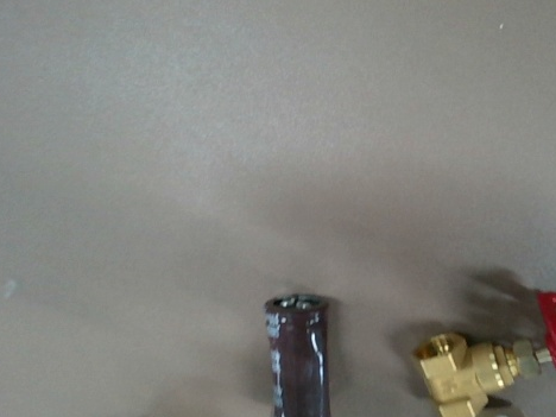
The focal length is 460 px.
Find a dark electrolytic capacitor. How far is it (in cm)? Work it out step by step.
Pixel: (298, 364)
Edges: (271, 367), (328, 365)
Size in the image = sqrt((328 - 271)^2 + (367 - 365)^2) = 57 px
Actual size ≈ 2.6 cm
Depth = focal length * actual size / size in the image = 460 * 2.6 / 57 = 21.0 cm
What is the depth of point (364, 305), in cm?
22.5
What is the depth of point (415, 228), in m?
0.216
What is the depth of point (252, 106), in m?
0.207
